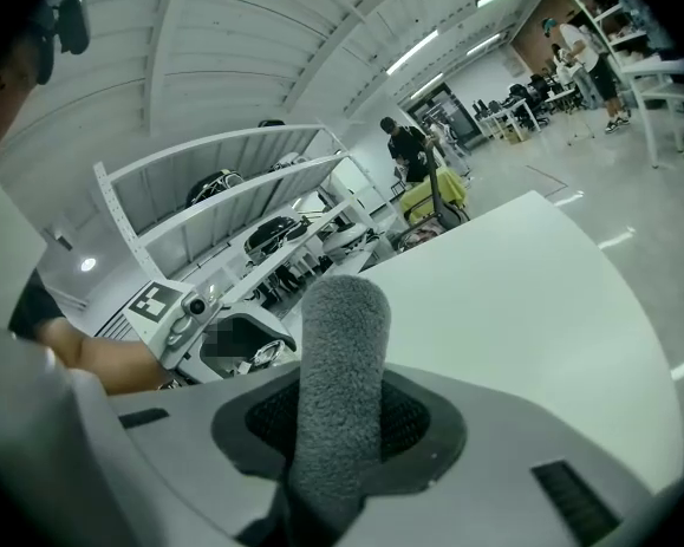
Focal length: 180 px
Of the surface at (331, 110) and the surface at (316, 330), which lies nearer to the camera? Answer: surface at (316, 330)
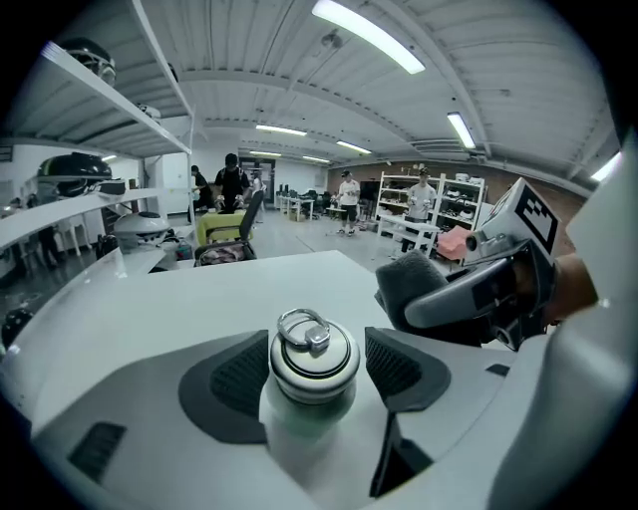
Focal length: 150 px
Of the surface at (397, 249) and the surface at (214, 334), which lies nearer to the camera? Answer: surface at (214, 334)
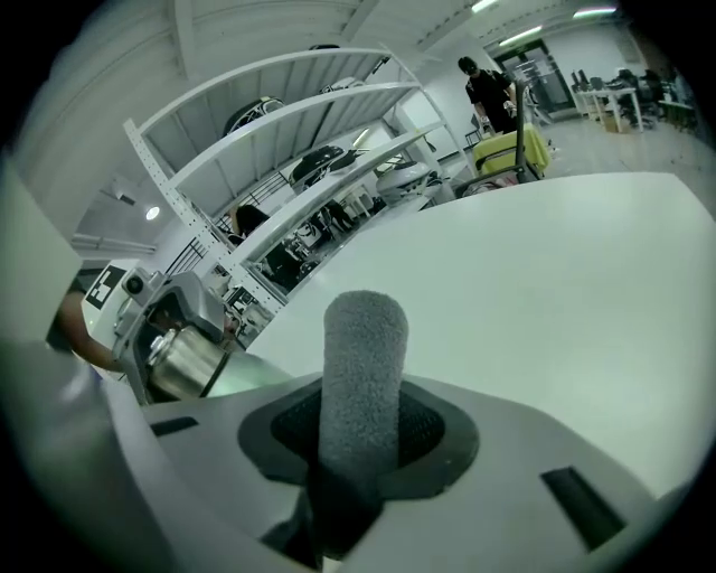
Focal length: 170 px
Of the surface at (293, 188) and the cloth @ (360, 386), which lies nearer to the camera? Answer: cloth @ (360, 386)
